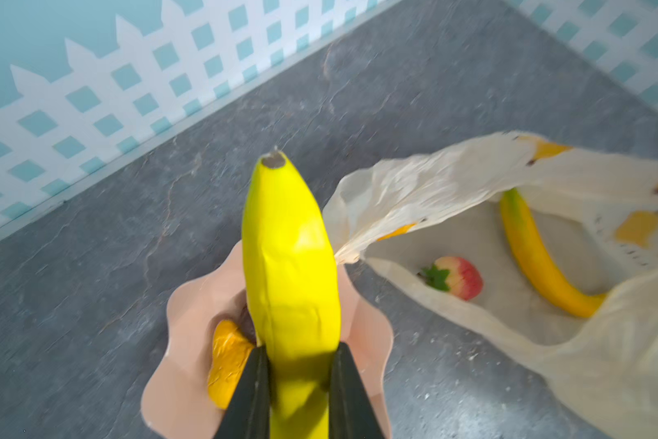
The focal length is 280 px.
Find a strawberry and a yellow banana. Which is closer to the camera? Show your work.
Strawberry: pixel (451, 276), depth: about 32.9 cm
Yellow banana: pixel (287, 250), depth: about 7.4 cm
Depths: 7.4 < 32.9
Closer to the camera: yellow banana
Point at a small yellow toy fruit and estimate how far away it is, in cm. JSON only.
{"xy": [232, 348], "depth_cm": 29.5}
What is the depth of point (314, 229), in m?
0.076
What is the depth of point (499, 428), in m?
0.313
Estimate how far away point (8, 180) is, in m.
0.379
